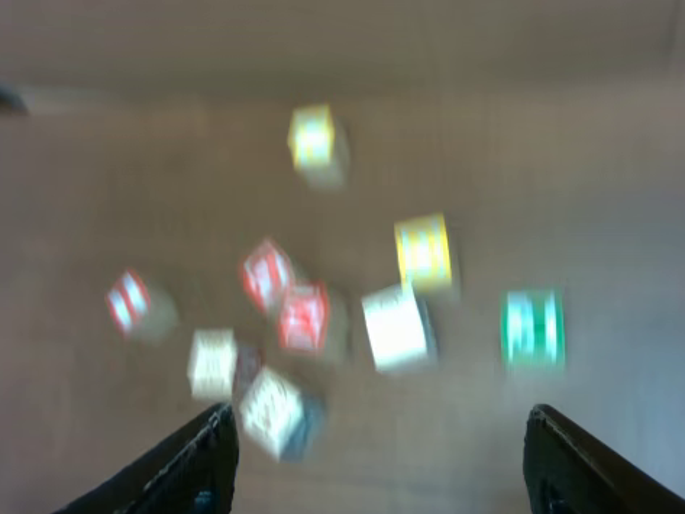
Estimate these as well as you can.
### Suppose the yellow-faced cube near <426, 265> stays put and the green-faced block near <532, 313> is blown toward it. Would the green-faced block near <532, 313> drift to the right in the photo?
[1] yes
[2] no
2

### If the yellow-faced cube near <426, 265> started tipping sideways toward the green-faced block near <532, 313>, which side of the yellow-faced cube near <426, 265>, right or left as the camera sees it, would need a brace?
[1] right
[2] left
1

